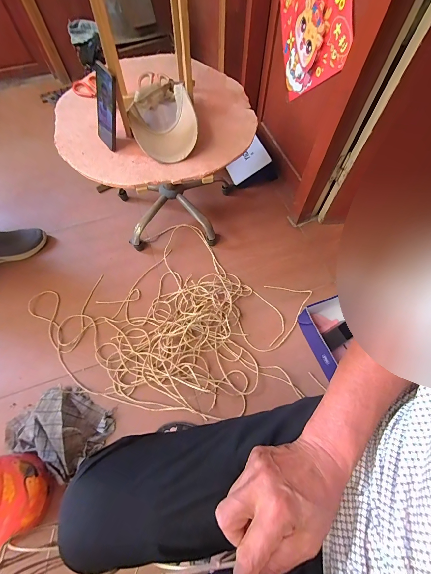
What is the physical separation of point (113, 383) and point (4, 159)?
3.842ft

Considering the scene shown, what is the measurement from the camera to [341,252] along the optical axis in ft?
3.289

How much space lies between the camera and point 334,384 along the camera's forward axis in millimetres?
327

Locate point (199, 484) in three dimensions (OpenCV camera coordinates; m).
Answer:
(-0.018, 0.221, 0.283)

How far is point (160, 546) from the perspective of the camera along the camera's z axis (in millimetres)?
260

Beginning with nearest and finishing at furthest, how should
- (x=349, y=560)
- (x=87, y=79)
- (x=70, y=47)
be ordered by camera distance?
(x=349, y=560)
(x=87, y=79)
(x=70, y=47)

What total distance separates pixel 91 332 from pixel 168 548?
0.699 m

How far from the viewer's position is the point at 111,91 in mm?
539

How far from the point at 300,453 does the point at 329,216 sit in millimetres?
926

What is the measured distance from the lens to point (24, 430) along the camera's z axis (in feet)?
2.260

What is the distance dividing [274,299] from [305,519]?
692 mm

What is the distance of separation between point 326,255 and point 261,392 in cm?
58.4

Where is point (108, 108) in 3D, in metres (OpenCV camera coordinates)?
(-0.239, -0.401, 0.569)

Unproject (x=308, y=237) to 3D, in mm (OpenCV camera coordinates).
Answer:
(378, -201, 1031)

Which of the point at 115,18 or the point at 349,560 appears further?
the point at 115,18

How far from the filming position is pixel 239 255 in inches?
38.73

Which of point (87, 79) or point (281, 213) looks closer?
point (87, 79)

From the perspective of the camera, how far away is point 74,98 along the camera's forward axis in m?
0.720

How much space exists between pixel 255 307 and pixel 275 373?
225 millimetres

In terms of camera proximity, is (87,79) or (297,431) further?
(87,79)

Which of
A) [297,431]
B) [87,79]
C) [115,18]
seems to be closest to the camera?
[297,431]

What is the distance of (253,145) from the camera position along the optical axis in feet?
3.606

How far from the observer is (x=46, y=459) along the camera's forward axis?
65.7 centimetres
